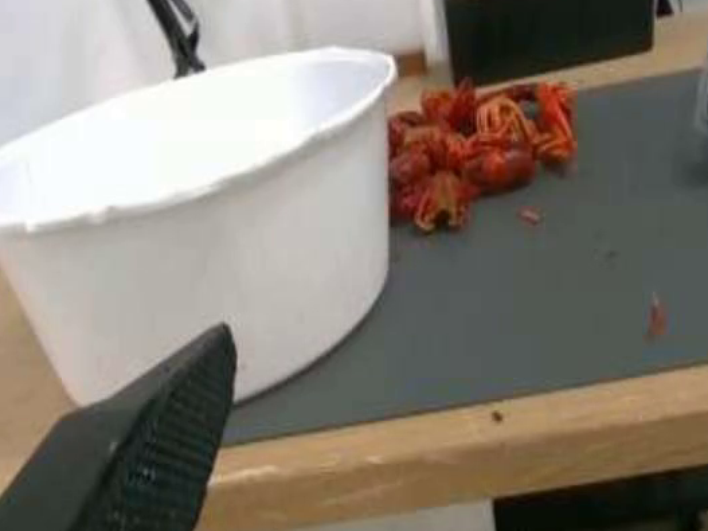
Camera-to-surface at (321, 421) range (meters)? 0.304 m
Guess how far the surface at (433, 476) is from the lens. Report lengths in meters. 0.276 m
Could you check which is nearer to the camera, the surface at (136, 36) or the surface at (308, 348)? The surface at (308, 348)
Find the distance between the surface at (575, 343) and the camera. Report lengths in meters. 0.300 m
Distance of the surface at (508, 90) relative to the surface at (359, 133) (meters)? 0.293 m
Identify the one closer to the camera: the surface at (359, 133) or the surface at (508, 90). The surface at (359, 133)
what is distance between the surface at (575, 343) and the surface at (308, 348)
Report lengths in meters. 0.130 m
